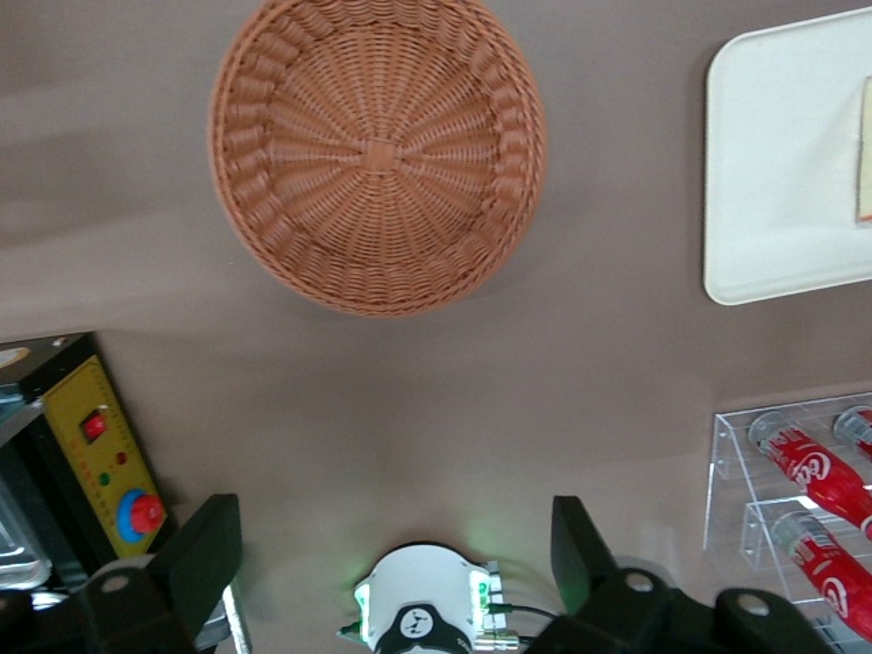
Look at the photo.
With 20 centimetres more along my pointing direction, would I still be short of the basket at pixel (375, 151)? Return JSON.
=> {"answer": true}
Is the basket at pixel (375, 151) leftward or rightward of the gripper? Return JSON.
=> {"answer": "left"}
